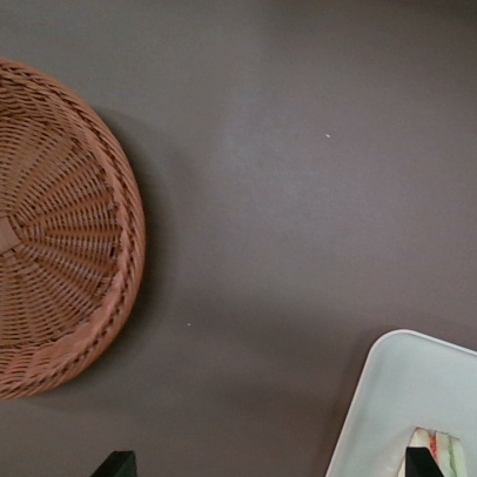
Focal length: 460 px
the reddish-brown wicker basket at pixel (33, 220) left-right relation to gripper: left
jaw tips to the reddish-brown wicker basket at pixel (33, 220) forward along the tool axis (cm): 28
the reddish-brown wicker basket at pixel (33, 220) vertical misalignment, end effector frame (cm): up by 7
